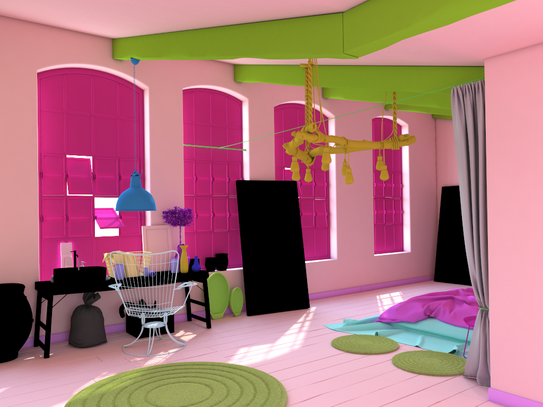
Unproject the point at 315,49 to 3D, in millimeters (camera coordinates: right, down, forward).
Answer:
(307, -1104, 3255)

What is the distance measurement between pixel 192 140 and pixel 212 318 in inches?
112

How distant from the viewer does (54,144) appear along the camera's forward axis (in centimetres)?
636

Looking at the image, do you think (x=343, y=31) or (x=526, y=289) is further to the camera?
(x=526, y=289)

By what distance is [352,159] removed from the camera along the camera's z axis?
953cm

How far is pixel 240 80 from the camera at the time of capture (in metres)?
7.69

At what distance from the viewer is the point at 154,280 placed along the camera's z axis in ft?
20.4

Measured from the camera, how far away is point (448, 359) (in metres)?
5.07

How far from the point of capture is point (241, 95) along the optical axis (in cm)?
796

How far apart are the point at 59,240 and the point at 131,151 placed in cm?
163

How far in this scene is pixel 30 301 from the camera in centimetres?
595

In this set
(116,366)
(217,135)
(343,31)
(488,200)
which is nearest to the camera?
(343,31)

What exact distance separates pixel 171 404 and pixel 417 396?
2.14 meters

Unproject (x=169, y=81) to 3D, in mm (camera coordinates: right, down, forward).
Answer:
(-1543, -1931, 7143)

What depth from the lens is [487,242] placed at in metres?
4.15

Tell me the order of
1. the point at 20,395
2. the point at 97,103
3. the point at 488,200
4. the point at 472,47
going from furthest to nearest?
1. the point at 97,103
2. the point at 20,395
3. the point at 488,200
4. the point at 472,47

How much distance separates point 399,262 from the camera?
10358 mm

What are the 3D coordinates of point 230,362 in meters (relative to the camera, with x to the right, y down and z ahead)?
(-0.45, 1.69, 5.15)

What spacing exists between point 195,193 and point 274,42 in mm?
4298

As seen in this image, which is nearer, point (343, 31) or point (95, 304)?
point (343, 31)

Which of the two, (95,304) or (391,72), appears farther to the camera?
(95,304)

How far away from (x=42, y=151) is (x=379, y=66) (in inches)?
176

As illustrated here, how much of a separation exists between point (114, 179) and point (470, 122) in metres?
4.85
